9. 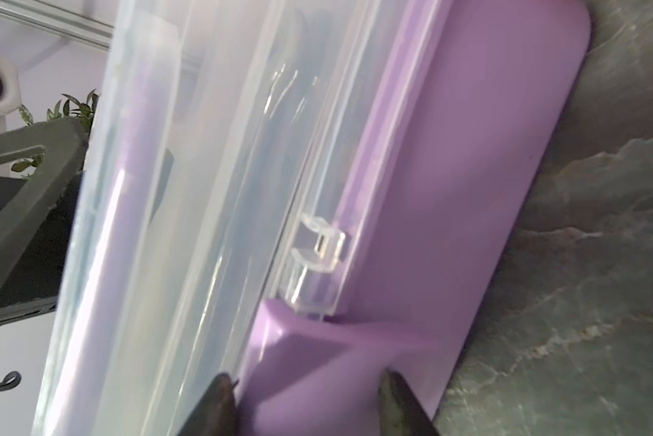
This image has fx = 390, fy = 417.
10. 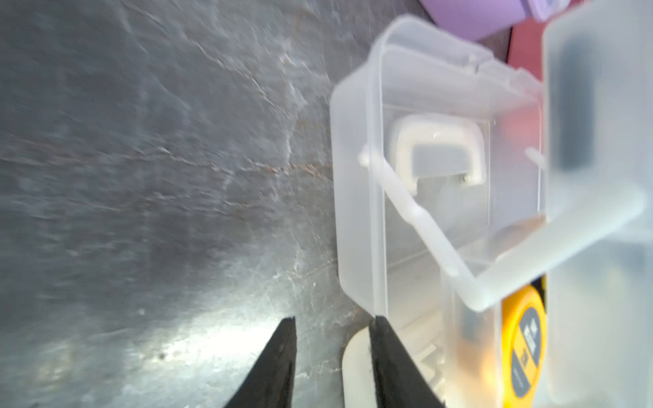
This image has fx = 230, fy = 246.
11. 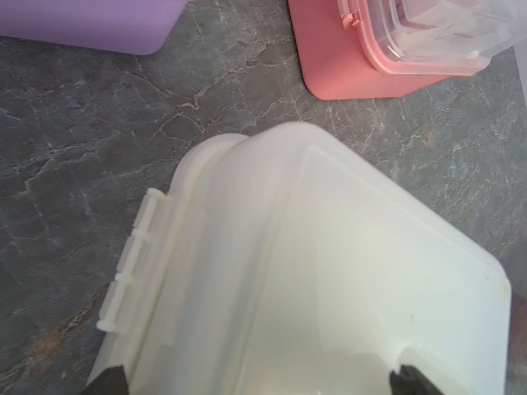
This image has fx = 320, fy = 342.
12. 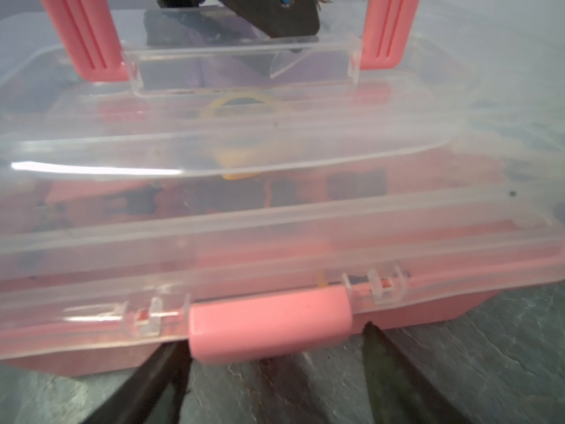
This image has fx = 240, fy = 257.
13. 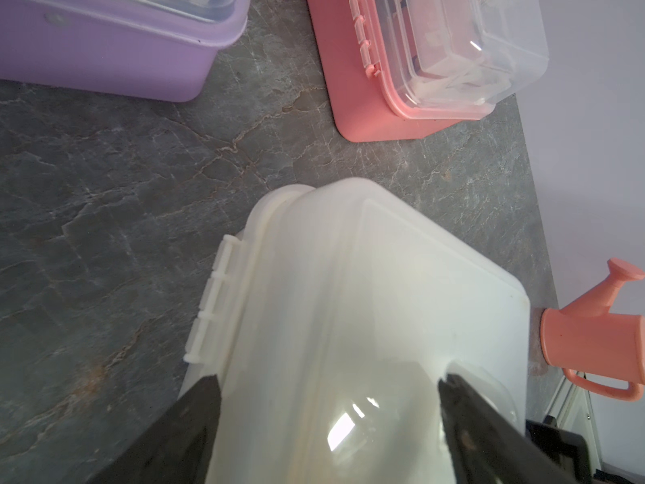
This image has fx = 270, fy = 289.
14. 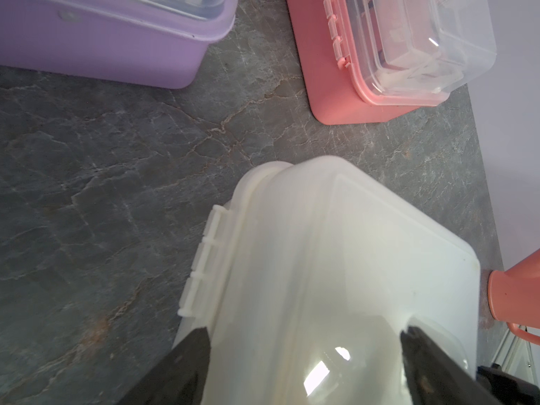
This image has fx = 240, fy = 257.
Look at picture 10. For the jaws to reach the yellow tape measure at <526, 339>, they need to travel 9.2 centimetres right, 1.5 centimetres down and 0.6 centimetres forward.
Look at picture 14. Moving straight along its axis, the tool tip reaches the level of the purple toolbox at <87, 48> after 8.1 centimetres.
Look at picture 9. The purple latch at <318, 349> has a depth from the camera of 8.4 centimetres.
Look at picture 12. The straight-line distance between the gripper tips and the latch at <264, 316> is 3.1 centimetres.
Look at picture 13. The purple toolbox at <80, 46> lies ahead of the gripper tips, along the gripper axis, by 7.6 centimetres.
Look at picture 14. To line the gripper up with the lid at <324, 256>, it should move 0.9 centimetres right and 3.4 centimetres up.
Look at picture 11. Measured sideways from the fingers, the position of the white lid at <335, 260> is 2.5 centimetres right.
